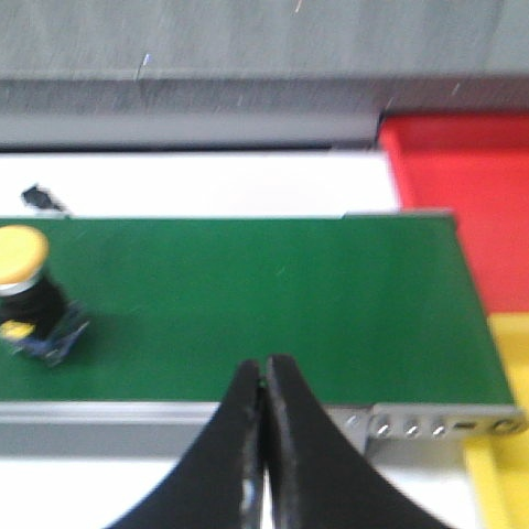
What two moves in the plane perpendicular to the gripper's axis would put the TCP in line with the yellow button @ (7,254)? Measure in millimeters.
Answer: 129 mm left, then 24 mm down.
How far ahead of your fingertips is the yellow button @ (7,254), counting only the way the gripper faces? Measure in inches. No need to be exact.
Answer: About 6 in.
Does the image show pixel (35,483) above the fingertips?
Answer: No.
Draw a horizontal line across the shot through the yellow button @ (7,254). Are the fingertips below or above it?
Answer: Below.
